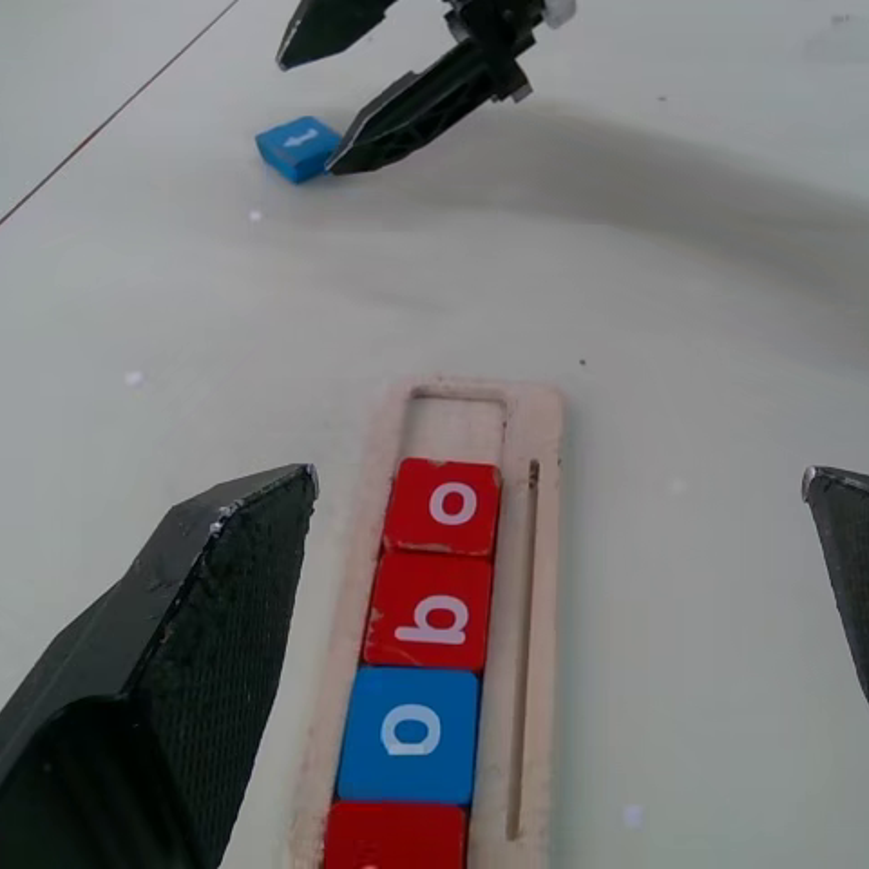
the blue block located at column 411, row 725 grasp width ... 3.1 centimetres
